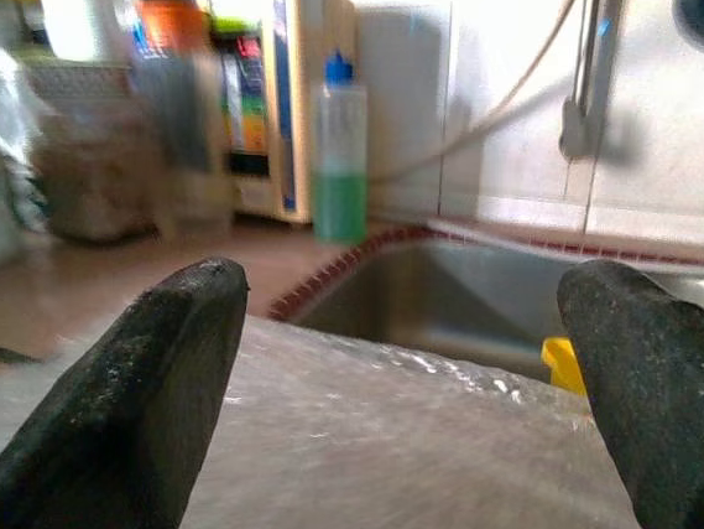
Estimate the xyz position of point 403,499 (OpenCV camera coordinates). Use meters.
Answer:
(0.022, 0.098, 0.210)

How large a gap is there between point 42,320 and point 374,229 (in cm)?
35.6

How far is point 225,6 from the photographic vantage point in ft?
1.743

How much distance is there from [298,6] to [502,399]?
429 mm

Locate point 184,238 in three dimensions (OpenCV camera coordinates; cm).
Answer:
(-19.0, -2.9, 56.6)

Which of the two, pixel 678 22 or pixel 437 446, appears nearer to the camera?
pixel 437 446

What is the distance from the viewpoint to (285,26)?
1.665 feet

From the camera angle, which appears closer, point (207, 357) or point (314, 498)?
point (207, 357)

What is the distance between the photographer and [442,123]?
64.8 cm

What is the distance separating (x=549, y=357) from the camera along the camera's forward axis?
1.742 feet

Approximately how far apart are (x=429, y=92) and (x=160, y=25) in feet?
1.084

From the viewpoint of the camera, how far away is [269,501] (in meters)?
0.214

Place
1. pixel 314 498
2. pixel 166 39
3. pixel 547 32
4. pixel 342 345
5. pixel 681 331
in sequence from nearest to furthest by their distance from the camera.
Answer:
pixel 681 331 → pixel 314 498 → pixel 342 345 → pixel 166 39 → pixel 547 32

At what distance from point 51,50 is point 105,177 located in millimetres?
288

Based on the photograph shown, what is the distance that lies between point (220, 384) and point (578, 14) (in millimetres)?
619

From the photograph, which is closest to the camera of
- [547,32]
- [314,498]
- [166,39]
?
[314,498]

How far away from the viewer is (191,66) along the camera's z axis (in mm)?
512

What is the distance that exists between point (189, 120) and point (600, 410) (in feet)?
1.733

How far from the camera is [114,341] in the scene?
2.62 inches

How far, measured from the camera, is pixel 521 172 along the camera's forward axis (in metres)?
0.626

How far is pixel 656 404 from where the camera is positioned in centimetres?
7.0

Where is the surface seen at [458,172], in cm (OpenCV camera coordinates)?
(14.1, -12.2, 65.8)

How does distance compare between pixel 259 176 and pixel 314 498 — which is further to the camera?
pixel 259 176
